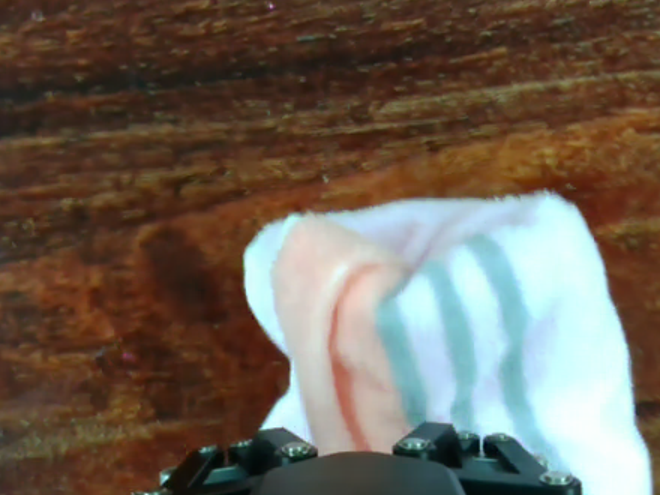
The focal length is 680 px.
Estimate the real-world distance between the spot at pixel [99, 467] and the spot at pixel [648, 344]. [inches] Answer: 10.8
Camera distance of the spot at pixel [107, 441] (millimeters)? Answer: 340
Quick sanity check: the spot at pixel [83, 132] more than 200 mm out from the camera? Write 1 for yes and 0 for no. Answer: 1
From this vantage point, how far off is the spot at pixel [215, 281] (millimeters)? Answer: 325
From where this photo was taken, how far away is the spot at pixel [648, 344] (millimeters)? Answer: 318
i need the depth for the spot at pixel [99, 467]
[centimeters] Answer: 34.2
